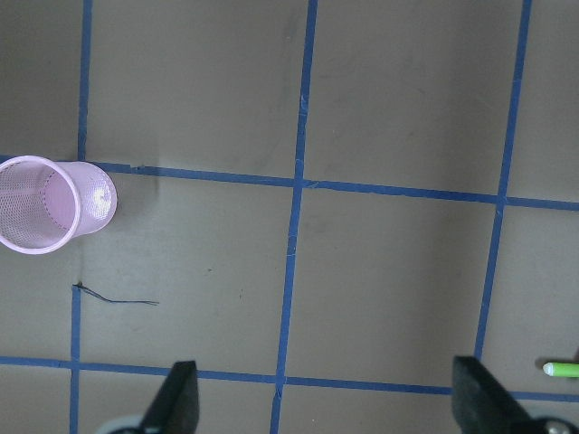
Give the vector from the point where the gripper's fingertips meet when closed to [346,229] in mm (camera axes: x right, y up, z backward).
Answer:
(53, 43, -333)

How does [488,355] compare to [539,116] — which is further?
[488,355]

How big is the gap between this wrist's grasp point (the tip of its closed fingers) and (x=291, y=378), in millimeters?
380

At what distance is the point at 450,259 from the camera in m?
0.50

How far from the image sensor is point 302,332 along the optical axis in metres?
0.51

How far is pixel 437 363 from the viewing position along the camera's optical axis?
1.691ft

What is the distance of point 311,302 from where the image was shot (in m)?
0.50

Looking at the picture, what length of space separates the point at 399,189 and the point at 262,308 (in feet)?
0.70

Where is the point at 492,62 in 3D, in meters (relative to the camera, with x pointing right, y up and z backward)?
(0.228, 0.175, -0.475)

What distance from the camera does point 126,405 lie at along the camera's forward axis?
20.14 inches

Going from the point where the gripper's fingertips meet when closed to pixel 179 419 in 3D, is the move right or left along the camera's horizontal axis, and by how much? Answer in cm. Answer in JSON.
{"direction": "left", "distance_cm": 4.4}

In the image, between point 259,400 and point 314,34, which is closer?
point 314,34

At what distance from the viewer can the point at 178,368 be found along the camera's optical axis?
138 mm

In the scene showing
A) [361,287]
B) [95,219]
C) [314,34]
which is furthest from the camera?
[361,287]

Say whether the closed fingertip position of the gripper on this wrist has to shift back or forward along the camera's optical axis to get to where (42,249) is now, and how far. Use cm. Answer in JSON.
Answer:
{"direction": "forward", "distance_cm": 22.8}

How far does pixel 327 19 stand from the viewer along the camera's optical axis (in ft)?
1.52

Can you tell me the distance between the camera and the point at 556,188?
494 mm

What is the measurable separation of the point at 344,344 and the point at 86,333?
308mm

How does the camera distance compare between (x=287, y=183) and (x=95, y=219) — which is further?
(x=287, y=183)

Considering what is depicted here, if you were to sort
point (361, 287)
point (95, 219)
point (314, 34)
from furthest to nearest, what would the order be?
1. point (361, 287)
2. point (314, 34)
3. point (95, 219)

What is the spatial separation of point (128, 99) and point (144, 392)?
347 mm

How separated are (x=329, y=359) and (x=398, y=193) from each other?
0.22 m

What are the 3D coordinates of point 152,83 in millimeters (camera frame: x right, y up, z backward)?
(-155, 149, -468)

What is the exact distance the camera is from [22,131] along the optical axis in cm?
47.0

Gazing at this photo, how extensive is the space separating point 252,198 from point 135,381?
0.26 metres

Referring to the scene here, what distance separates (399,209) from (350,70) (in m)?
0.17

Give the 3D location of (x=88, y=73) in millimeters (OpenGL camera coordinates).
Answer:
(-225, 159, -465)
